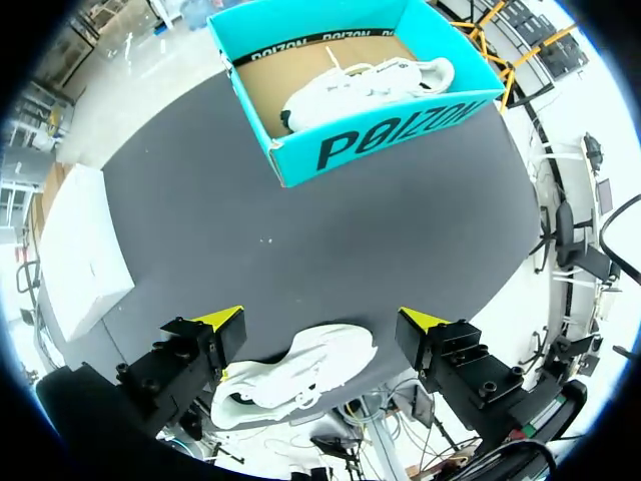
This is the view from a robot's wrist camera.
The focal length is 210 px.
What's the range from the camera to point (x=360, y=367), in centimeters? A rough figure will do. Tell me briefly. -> Looking through the camera, point (x=360, y=367) is about 28 cm away.
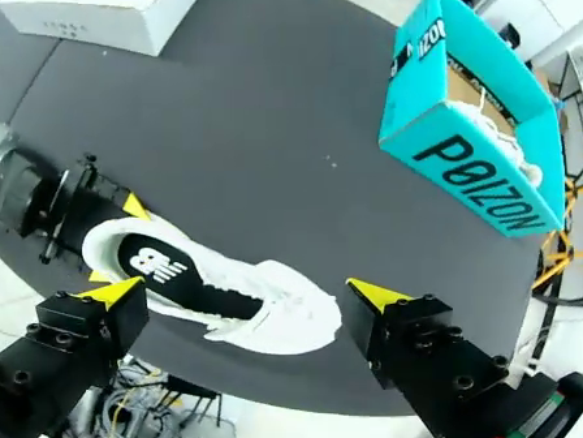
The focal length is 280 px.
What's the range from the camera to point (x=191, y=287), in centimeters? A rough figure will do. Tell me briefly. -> Looking through the camera, point (x=191, y=287) is about 29 cm away.
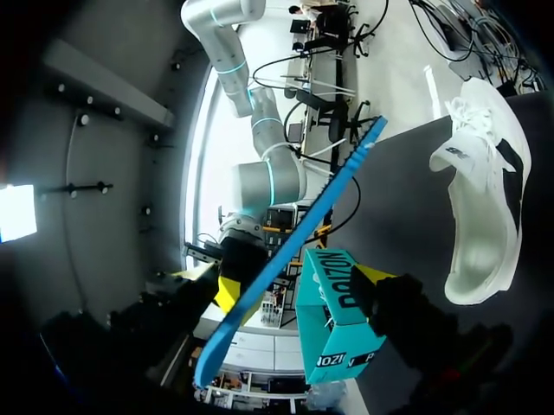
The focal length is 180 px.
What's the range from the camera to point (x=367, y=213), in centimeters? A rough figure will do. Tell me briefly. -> Looking through the camera, point (x=367, y=213) is about 54 cm away.
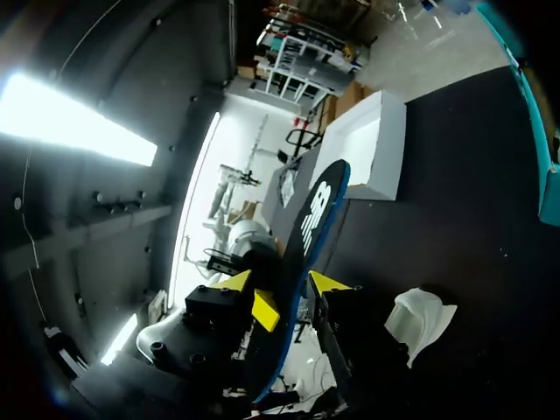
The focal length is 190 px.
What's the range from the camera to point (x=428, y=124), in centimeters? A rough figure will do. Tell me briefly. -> Looking through the camera, point (x=428, y=124) is about 31 cm away.
